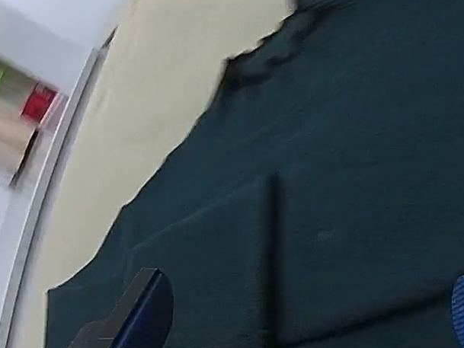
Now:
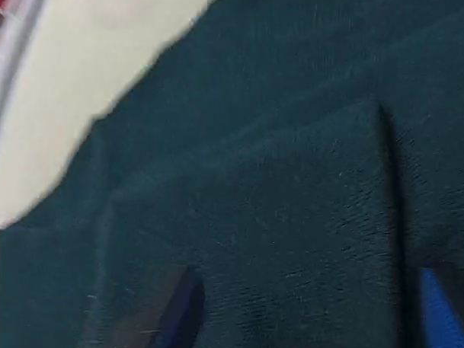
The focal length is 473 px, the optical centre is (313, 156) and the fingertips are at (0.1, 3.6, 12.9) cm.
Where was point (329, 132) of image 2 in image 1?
[240, 195]
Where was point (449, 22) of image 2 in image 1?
[310, 121]
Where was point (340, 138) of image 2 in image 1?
[245, 198]
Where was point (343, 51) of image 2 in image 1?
[262, 146]
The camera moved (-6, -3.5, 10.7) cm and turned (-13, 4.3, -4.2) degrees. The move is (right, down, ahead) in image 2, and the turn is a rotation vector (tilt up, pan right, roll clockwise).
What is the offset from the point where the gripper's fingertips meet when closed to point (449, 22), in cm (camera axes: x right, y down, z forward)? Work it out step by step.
Match in image 1: (310, 121)
Lens distortion: significant, but it mostly cancels in the depth
With the camera's turn undone = (310, 121) rotated by (13, -4.3, 4.2) degrees = (280, 8)
Shift in x = 280 - 449 = -169 px
Pixels from centre = 280 - 313 = -33 px
Depth = (focal length · move right - pixels from centre · move ahead) / shift = (473 · (-6) - (-33) · 10.7) / (-169) = (-2838 - (-353.1)) / (-169) = -2484.9 / (-169) = 14.7 cm
Right of the camera ≈ 4.5 cm
Down from the camera ≈ -4.4 cm
Offset = (right, down, depth) - fingertips = (4.5, -4.4, 14.7) - (0.1, 3.6, 12.9) = (4.4, -8.0, 1.8) cm
If I closed now, would that point be between the fingertips? no
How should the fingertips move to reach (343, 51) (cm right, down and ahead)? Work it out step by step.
Match in image 1: (262, 146)
Lens distortion: small
With the camera's turn undone = (262, 146) rotated by (13, -4.3, 4.2) degrees = (228, 30)
Shift in x = 228 - 343 = -115 px
Pixels from centre = 228 - 313 = -85 px
Depth = (focal length · move right - pixels from centre · move ahead) / shift = (473 · (-6) - (-85) · 10.7) / (-115) = (-2838 - (-909.5)) / (-115) = -1928.5 / (-115) = 16.8 cm
Right of the camera = (x - centre x) · depth / focal length = (343 - 313) · 16.8 / 473 = 1.1 cm
Down from the camera = (y - centre y) · depth / focal length = (51 - 156) · 16.8 / 473 = -3.7 cm
Offset = (right, down, depth) - fingertips = (1.1, -3.7, 16.8) - (0.1, 3.6, 12.9) = (1.0, -7.3, 3.9) cm
If I closed now, would that point be between the fingertips? no
